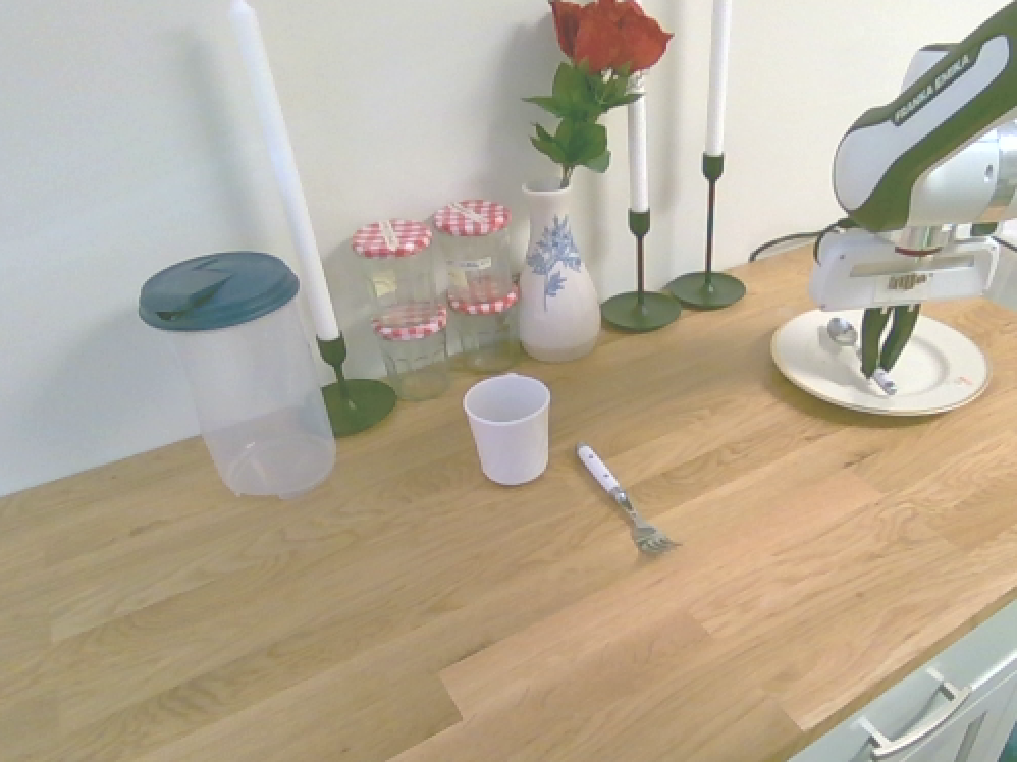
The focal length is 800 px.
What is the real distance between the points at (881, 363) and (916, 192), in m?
0.309
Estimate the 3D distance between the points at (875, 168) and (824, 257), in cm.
17.6
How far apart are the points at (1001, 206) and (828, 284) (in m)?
0.187
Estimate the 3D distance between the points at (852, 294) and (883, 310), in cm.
5.2
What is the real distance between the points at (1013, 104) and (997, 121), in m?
0.020
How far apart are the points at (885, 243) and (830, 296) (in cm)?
7.3
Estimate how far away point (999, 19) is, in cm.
50.4
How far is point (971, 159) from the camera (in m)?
0.634
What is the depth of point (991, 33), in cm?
50.9
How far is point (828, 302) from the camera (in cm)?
82.6
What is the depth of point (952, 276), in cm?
83.6
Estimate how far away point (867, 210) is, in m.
0.653
